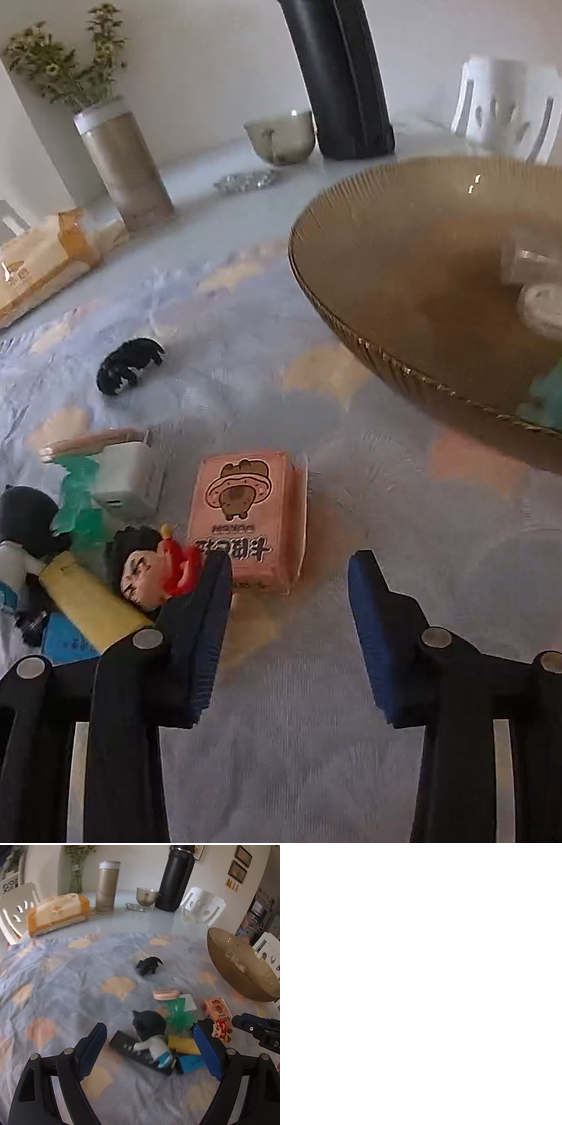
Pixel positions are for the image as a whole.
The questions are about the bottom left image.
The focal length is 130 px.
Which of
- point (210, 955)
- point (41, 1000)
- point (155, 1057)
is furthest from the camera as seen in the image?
point (210, 955)

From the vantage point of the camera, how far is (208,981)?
250 mm

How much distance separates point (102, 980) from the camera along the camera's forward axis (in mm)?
203

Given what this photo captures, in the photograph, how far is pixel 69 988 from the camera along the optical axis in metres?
0.180

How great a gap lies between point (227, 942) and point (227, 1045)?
11.44 inches

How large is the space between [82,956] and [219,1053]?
250 mm

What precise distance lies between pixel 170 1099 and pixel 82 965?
23.7 cm

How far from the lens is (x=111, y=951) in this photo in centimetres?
25.4

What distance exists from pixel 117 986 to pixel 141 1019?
79mm

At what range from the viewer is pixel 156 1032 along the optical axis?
133 millimetres

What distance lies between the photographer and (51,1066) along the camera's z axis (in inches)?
2.21

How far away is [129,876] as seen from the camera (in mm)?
682

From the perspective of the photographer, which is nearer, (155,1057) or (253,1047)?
(155,1057)

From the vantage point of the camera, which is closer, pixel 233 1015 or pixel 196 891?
pixel 233 1015

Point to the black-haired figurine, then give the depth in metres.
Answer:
(151,1030), 0.133 metres

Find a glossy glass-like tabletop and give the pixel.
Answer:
(129, 920)

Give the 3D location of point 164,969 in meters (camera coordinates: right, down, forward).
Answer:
(0.045, -0.029, 0.245)

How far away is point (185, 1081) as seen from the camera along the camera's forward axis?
12.2 cm

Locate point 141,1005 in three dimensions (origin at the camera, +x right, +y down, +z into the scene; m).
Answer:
(0.002, 0.028, 0.186)
